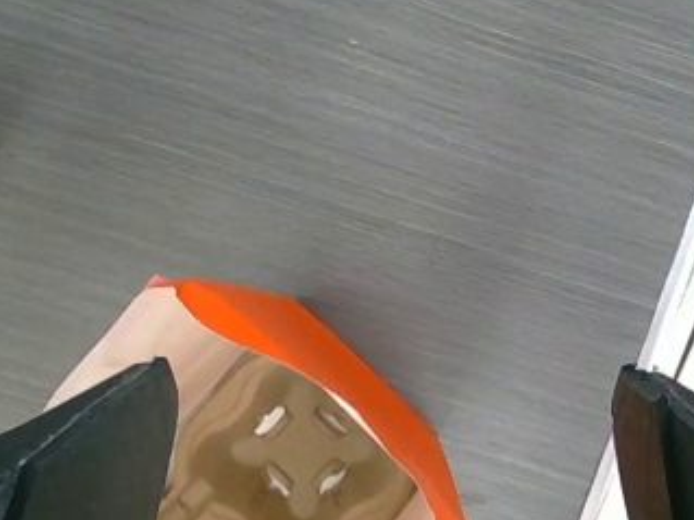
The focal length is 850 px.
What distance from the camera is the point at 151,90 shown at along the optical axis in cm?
47.6

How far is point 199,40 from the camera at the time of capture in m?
0.477

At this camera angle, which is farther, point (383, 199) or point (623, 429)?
point (383, 199)

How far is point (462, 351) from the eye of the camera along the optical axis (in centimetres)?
46.6

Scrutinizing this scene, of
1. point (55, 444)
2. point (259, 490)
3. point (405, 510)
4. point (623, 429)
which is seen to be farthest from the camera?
point (259, 490)

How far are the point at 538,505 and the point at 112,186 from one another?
292 millimetres

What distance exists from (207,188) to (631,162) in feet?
0.774

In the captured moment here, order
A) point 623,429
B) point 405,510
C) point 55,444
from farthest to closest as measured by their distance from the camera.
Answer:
point 405,510 > point 623,429 > point 55,444

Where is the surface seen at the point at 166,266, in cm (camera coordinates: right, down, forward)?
(-9.7, 0.4, 47.2)

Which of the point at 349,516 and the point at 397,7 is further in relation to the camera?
the point at 397,7

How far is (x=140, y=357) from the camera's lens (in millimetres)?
210

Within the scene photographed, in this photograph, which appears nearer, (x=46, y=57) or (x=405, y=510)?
(x=405, y=510)

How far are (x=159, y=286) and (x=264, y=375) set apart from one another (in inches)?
9.10

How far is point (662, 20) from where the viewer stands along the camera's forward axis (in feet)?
1.551

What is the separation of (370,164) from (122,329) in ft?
0.932

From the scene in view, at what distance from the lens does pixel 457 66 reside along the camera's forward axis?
474 mm

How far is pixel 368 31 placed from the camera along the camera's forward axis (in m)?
0.476

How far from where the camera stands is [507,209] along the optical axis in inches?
18.49

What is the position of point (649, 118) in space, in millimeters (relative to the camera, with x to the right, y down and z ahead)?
(171, -80, 470)

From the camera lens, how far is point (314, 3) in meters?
0.477

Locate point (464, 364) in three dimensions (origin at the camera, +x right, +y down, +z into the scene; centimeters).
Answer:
(6.5, 5.8, 46.6)

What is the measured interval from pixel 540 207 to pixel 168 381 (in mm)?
353

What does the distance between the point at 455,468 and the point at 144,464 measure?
1.154 feet
